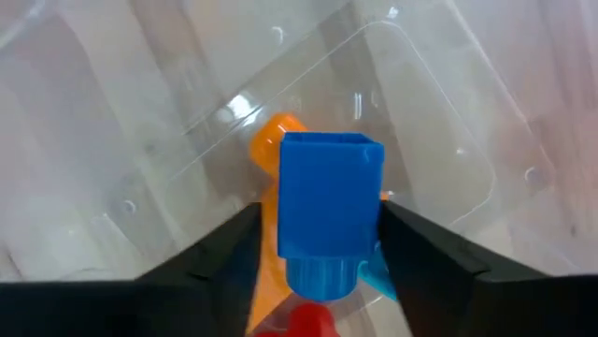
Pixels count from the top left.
the spot at (84,227) z-depth - 17 cm
the spot at (65,82) z-depth - 15 cm
the spot at (481,59) z-depth - 15 cm
